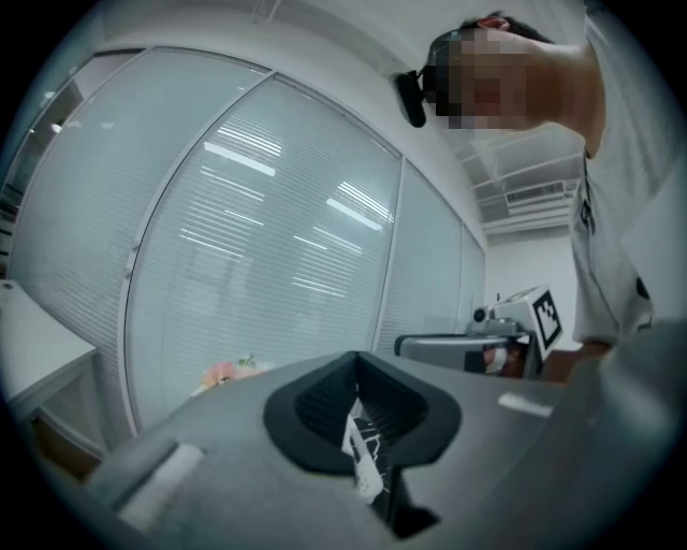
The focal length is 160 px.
How far back from the lens is the surface at 432,232?
I'd estimate 122.4 cm.
What distance separates the surface at 234,214 from the camera?
Estimated at 53.8 cm.
I'd like the distance from the camera to the surface at 260,319.
Maybe 58.1 cm.
